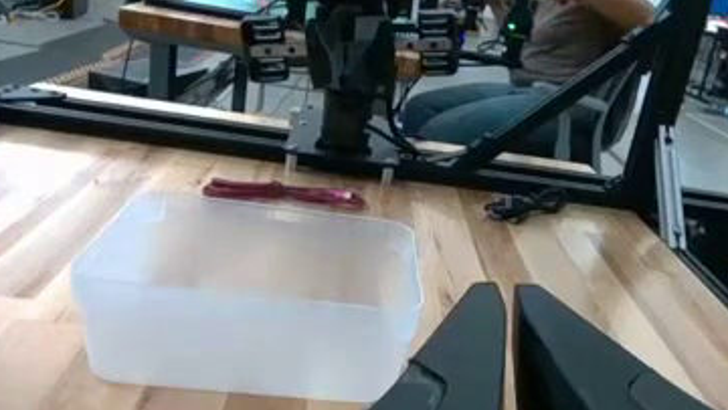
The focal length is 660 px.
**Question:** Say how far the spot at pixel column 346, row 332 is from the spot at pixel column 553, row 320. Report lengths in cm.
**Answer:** 27.6

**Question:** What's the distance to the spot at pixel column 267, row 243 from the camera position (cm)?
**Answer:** 49.2

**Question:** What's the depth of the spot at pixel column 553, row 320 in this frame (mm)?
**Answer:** 87

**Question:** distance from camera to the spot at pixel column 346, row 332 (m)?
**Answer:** 0.356

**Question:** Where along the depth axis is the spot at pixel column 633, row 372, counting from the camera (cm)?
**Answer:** 7.0

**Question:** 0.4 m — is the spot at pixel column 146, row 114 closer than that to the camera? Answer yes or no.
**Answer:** No

